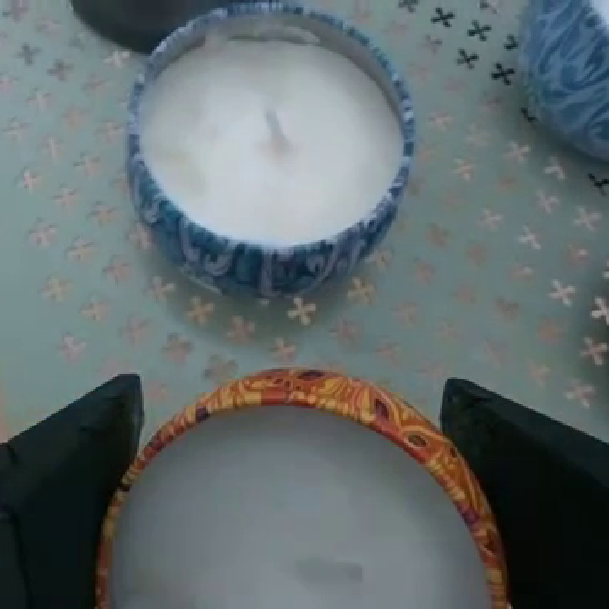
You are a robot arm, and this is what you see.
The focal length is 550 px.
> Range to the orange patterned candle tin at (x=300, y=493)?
About 7.6cm
